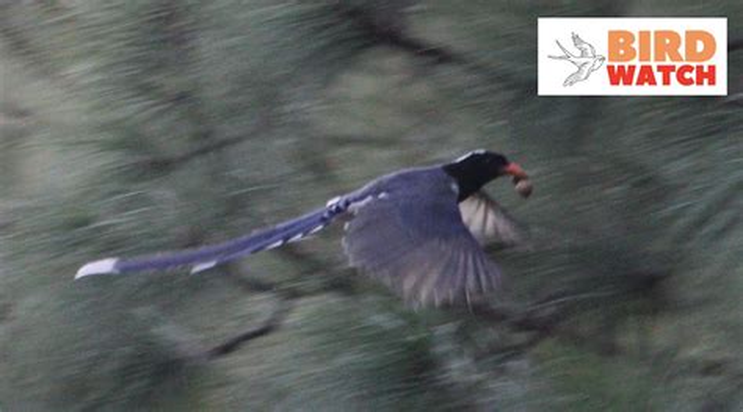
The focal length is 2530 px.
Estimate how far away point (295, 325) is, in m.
3.330
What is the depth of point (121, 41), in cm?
354.7
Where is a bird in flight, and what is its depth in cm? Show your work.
Location: (389, 232)
Opposite edges: (79, 270), (530, 191)
Size in pixels = √((530 - 79)² + (270 - 191)²) = 458 px
Actual size ≈ 63.0 cm
Distance from the camera = focal length × actual size / size in pixels = 2530 × 63.0 / 458 = 348.0 cm
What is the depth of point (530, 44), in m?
3.390
